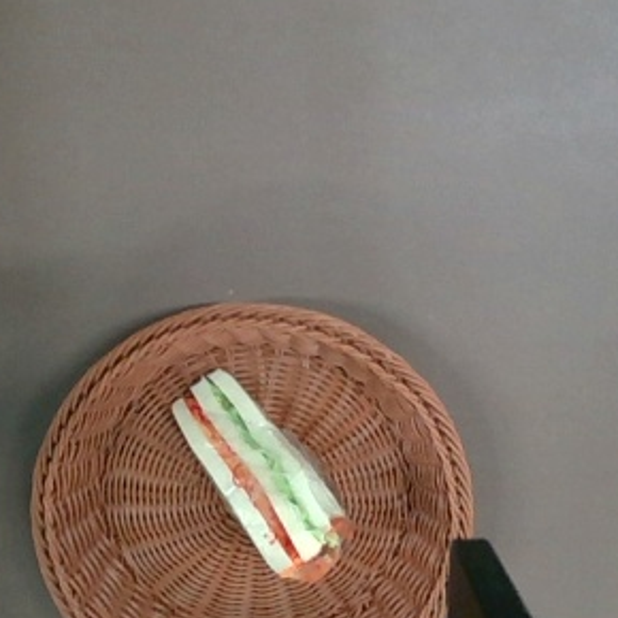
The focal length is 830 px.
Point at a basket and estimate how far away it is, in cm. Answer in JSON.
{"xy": [160, 584], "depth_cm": 59.7}
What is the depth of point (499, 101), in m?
0.560
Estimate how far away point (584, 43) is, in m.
0.555
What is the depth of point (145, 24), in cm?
54.7
